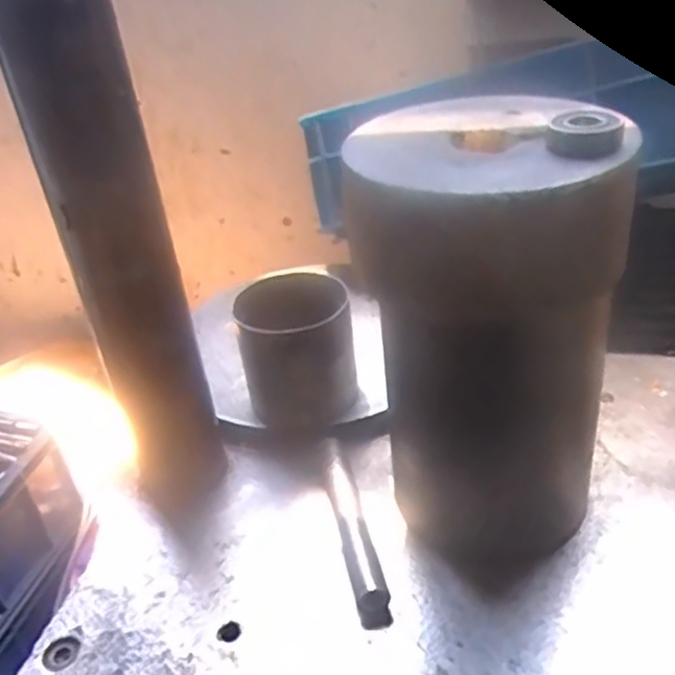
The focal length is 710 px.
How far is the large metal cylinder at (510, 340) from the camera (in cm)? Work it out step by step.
Opposite edges: (530, 94), (472, 576)
Actual span ≈ 29.2 cm
Apparent span = √((530 - 472)² + (576 - 94)²) = 485 px
Depth = focal length · actual span / apparent span = 710 · 29.2 / 485 = 42.7 cm
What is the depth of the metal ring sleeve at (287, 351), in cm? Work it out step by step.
Opposite edges: (292, 270), (294, 433)
Actual span ≈ 12.8 cm
Apparent span = √((294 - 292)² + (433 - 270)²) = 163 px
Depth = focal length · actual span / apparent span = 710 · 12.8 / 163 = 55.8 cm
